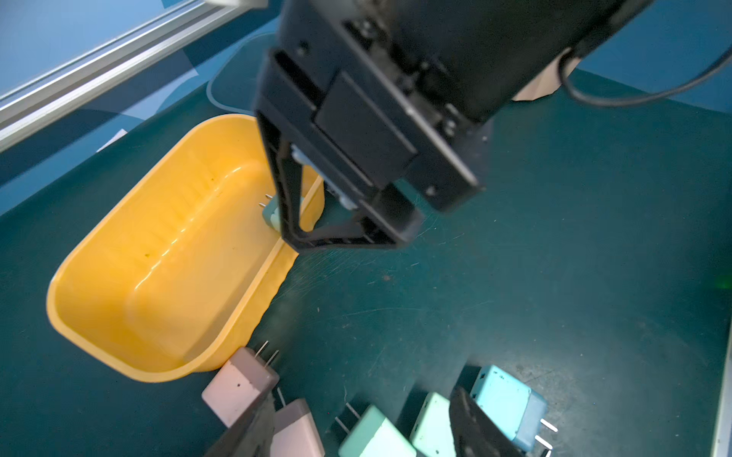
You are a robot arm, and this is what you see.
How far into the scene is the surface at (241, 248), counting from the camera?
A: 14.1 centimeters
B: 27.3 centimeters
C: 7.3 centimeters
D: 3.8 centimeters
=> B
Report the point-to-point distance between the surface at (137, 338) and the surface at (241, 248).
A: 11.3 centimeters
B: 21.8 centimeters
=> A
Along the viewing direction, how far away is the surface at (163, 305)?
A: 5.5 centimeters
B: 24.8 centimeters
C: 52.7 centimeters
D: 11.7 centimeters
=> B
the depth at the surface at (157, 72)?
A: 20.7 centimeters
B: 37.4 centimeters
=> B
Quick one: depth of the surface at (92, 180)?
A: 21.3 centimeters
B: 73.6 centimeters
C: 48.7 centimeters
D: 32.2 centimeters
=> D
